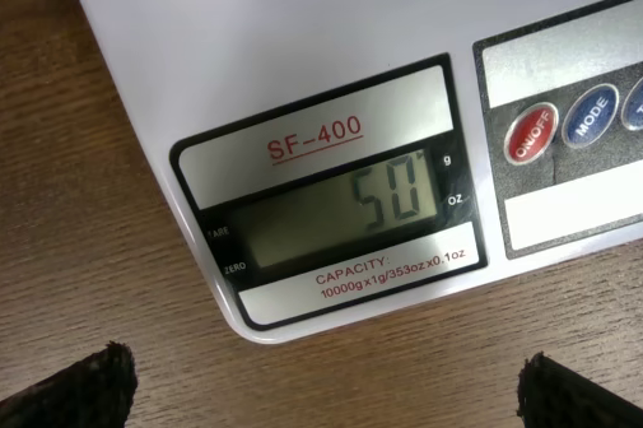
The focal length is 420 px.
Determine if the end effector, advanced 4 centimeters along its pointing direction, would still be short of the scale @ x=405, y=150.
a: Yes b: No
b
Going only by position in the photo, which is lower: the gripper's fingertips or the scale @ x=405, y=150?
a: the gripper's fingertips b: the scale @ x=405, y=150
a
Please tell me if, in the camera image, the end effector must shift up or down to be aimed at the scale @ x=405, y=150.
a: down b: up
b
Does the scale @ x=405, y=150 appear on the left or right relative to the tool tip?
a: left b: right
b
